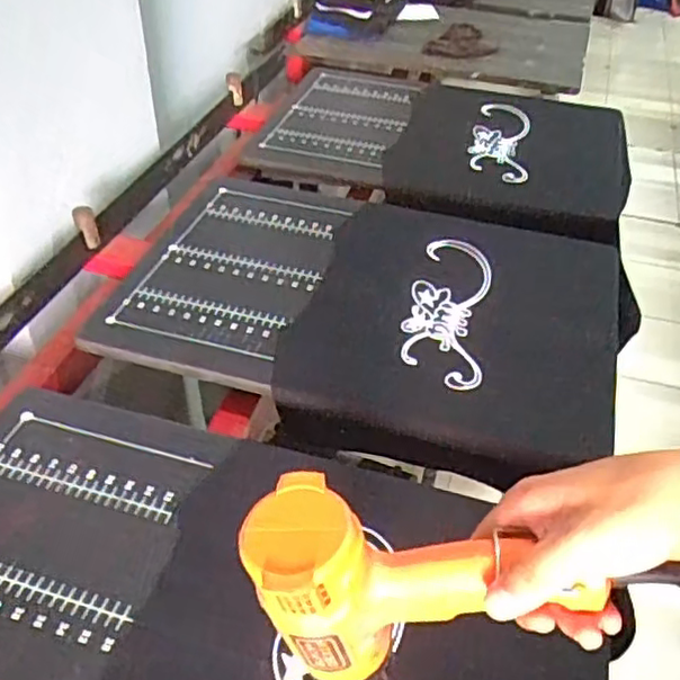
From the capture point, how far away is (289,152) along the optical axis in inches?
47.78

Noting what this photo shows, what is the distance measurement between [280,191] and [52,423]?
1.792ft

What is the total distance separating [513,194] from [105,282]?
0.658 metres

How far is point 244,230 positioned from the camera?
1.016 meters

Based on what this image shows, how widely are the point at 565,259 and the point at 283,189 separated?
1.478 feet

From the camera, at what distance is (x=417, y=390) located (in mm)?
787

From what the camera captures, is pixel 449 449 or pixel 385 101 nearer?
pixel 449 449

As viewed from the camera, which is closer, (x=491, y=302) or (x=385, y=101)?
(x=491, y=302)

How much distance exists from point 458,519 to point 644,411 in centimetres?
163.5

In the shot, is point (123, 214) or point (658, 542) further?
point (123, 214)

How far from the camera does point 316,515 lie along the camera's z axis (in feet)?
1.220

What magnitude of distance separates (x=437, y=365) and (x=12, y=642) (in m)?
0.493

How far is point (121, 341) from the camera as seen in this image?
2.710 feet

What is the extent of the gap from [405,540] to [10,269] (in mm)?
611

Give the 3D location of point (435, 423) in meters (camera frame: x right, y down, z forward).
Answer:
(0.101, 0.089, 0.755)

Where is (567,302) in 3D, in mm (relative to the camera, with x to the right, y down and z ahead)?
(293, -49, 919)

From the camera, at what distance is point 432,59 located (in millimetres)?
1540

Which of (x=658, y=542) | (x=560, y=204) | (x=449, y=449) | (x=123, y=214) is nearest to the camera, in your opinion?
(x=658, y=542)

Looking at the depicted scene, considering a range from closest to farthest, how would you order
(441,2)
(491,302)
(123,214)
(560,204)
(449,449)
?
(449,449), (491,302), (123,214), (560,204), (441,2)

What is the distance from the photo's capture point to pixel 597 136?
52.80 inches

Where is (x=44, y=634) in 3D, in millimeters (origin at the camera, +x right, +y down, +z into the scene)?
(-231, 230, 558)

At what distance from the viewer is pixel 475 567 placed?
368 millimetres

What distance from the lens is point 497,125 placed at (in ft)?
4.406
